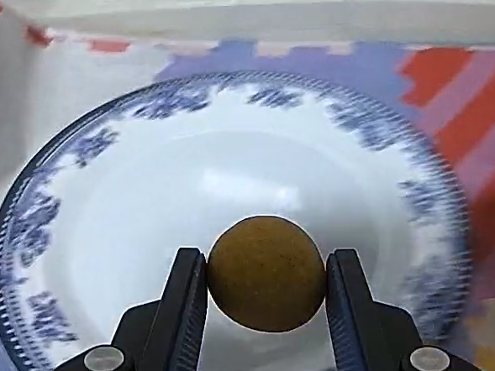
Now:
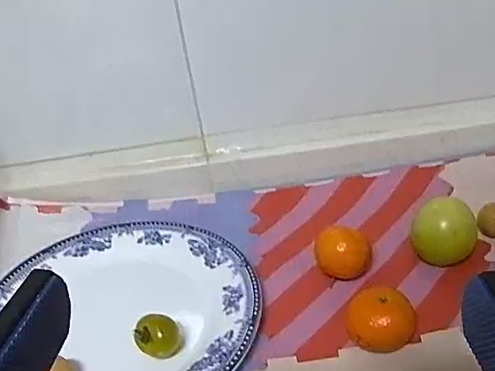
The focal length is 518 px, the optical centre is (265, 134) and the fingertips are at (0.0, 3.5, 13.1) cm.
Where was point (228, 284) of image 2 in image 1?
[407, 180]
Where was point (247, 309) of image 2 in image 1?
[453, 221]
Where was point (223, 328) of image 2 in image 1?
[419, 250]
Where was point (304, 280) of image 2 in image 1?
out of view
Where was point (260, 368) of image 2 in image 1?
[477, 315]
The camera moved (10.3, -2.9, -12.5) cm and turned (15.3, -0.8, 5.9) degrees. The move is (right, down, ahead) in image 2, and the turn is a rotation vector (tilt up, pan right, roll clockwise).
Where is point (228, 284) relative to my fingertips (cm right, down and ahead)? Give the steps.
Match in image 1: (407, 180)
Lens distortion: small
Corrected for the turn = (407, 180) rotated by (-15.3, 0.8, -5.9) degrees = (435, 310)
Disparity in x = 435 − 228 = 207 px
Pixels from centre = 435 − 265 = 170 px
Depth = (focal length × move right − pixels from centre × move ahead) ÷ disparity = (518 × 10.3 − 170 × (-12.5)) ÷ 207 = (5335.4 − (-2125)) ÷ 207 = 7460.4 ÷ 207 = 36.0 cm
Right of the camera ≈ -2.7 cm
Down from the camera ≈ 10.8 cm
From the fingertips = (right, down, depth) − fingertips = (-2.7, 10.8, 36.0) − (0.0, 3.5, 13.1) = (-2.7, 7.3, 22.9) cm
Between the fingers? no
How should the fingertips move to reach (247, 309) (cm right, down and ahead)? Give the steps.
Match in image 1: (453, 221)
Lens distortion: large, but it has little effect on this depth
Corrected for the turn = (453, 221) rotated by (-15.3, 0.8, -5.9) degrees = (493, 351)
Disparity in x = 493 − 247 = 246 px
Pixels from centre = 493 − 265 = 228 px
Depth = (focal length × move right − pixels from centre × move ahead) ÷ disparity = (518 × 10.3 − 228 × (-12.5)) ÷ 246 = (5335.4 − (-2850)) ÷ 246 = 8185.4 ÷ 246 = 33.3 cm
Right of the camera ≈ -1.2 cm
Down from the camera ≈ 11.7 cm
From the fingertips = (right, down, depth) − fingertips = (-1.2, 11.7, 33.3) − (0.0, 3.5, 13.1) = (-1.2, 8.2, 20.2) cm
Between the fingers? no
